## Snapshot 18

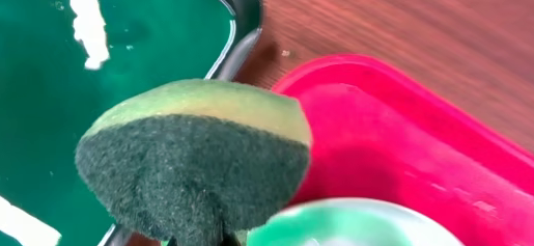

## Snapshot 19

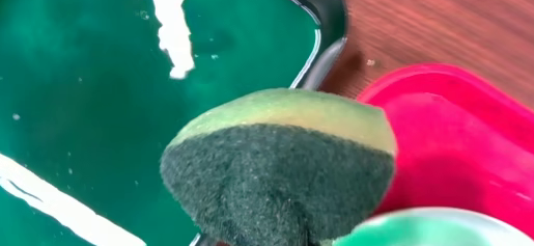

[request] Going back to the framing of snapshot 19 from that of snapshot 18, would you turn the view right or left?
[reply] Left
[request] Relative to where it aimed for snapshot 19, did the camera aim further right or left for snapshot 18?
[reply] Right
